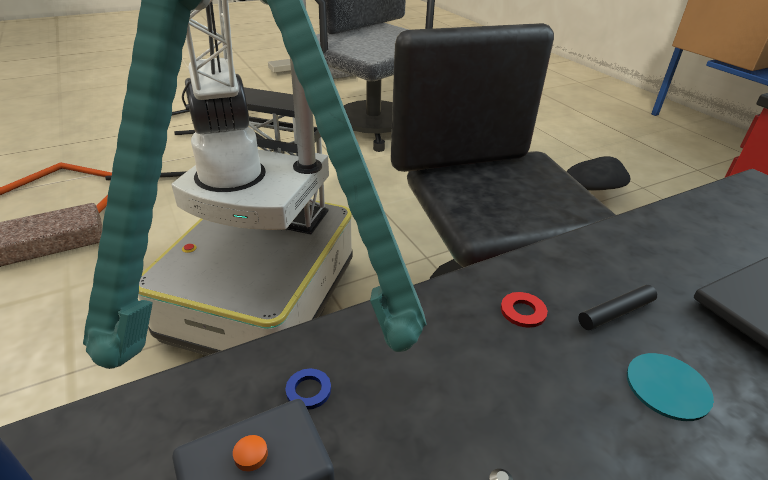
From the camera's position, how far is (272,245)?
1.727 meters

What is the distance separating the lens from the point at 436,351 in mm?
610

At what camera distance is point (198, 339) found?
62.58 inches

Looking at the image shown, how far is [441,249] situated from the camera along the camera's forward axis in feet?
7.189

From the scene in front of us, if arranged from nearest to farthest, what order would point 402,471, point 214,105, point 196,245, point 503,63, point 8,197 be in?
point 402,471, point 214,105, point 503,63, point 196,245, point 8,197

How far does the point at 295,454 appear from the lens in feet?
1.517

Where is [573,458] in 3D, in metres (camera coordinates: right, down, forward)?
(0.190, 0.220, 0.504)

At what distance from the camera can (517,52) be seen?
1.426 metres

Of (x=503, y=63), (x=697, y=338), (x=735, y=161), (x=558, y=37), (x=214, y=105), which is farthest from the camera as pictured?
(x=558, y=37)

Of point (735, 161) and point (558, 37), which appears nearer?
point (735, 161)

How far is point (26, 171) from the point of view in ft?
8.637

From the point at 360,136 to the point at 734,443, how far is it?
2.735 meters

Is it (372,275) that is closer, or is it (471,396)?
(471,396)

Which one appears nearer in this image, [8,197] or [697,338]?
[697,338]

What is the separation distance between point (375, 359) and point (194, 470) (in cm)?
22.7

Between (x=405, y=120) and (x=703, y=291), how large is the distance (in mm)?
965

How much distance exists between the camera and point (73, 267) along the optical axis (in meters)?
2.033

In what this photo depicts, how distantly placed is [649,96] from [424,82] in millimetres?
3066

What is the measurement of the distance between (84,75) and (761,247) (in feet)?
14.207

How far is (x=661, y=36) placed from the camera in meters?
3.633

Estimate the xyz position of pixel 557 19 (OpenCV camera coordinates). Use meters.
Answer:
(1.529, -1.943, 4.419)

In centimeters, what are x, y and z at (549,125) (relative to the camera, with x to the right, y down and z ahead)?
(108.2, -74.8, 327.8)

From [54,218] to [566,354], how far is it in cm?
223.4
